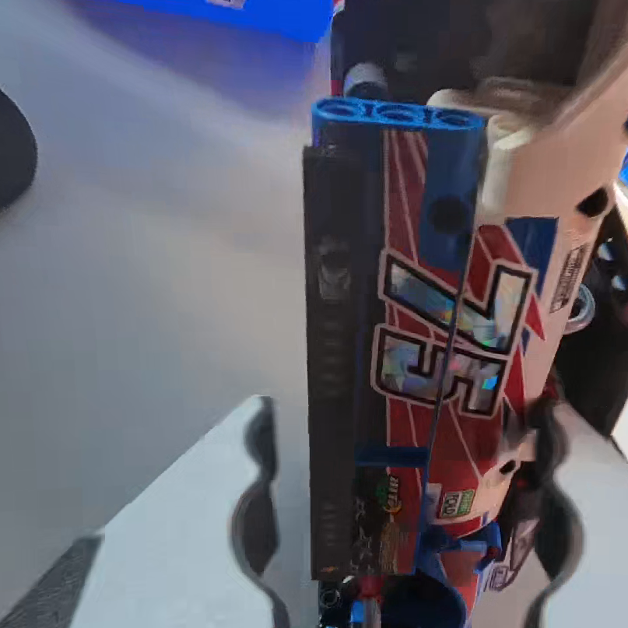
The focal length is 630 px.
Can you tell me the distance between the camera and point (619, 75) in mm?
91

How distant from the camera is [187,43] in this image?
1.685 feet

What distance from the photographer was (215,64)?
1.699 feet

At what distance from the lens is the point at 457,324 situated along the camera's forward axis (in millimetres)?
112

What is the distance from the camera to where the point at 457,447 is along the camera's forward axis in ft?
0.397

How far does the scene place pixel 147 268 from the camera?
1.032ft

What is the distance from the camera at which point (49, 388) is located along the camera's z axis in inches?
9.44

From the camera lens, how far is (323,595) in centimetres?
16.9

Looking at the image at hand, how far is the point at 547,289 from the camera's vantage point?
4.25 inches
